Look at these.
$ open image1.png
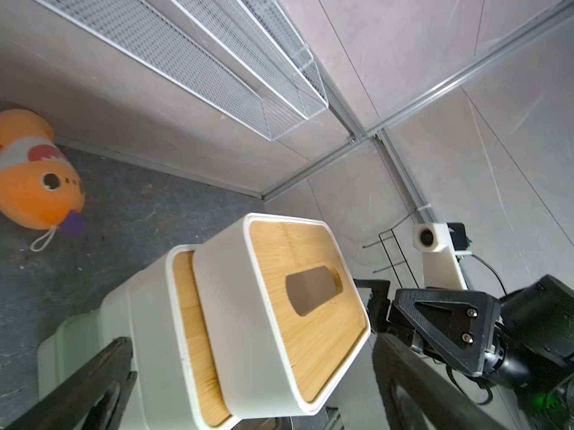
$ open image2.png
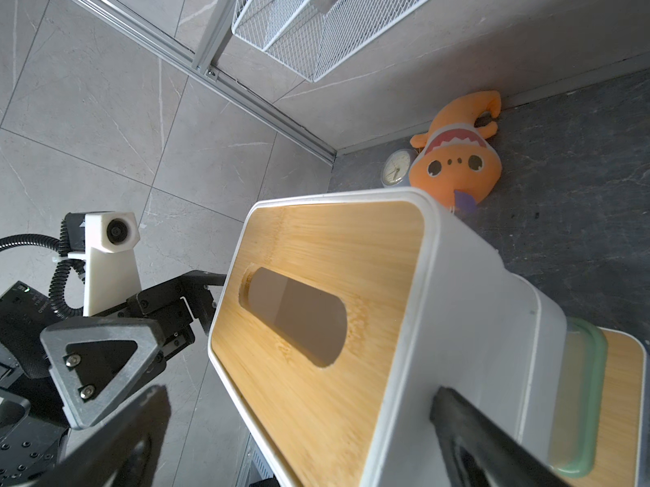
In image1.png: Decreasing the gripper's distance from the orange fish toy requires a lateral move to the left.
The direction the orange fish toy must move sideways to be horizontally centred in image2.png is left.
